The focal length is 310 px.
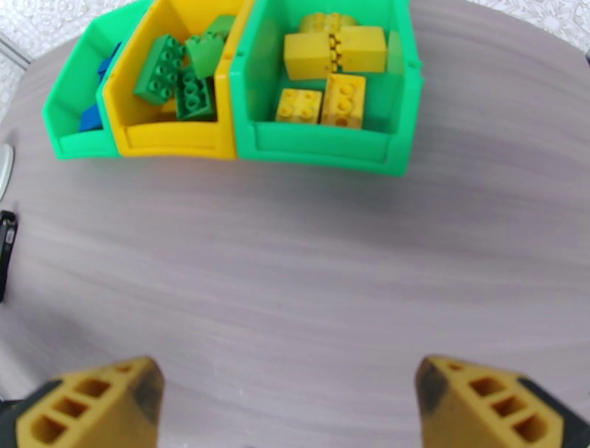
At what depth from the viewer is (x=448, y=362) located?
0.268 ft

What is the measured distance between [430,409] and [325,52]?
0.249 metres

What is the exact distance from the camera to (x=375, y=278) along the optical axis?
0.711ft

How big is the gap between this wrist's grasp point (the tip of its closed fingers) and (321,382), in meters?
0.138

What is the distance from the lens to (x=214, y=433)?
0.697 ft

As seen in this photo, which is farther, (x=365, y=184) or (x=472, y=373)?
(x=365, y=184)

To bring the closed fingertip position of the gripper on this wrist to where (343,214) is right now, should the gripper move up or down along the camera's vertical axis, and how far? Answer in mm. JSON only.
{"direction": "up", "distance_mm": 57}

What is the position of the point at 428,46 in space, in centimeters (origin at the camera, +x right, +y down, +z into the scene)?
(13.6, -18.0, 24.6)

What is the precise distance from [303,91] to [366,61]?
63 millimetres

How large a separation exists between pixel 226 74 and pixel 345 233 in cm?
14.0

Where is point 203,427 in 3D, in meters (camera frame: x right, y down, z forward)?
(-0.078, 0.175, 0.215)

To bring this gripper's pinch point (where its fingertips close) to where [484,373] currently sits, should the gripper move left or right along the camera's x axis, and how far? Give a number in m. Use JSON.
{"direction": "right", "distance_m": 0.056}

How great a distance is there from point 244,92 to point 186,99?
0.100m

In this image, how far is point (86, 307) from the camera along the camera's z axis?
0.848ft

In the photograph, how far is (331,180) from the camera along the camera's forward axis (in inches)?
9.32

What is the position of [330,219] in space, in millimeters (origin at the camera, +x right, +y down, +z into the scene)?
(28, -5, 231)

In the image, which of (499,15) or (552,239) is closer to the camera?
(552,239)

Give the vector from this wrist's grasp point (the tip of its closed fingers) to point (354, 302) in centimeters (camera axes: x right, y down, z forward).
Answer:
(4.2, 0.7, 12.6)

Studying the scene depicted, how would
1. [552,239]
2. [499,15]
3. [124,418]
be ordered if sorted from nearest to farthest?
[124,418] → [552,239] → [499,15]

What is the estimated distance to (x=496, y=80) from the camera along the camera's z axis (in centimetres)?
22.6

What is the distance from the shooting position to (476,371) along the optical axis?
0.234 feet

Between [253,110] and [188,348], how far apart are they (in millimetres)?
194

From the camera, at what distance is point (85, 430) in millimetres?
44

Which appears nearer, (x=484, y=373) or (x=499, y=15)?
(x=484, y=373)

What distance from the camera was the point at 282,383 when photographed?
0.213 metres

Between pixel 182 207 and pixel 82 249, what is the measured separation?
0.137 m

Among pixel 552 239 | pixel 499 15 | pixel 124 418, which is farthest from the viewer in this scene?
pixel 499 15
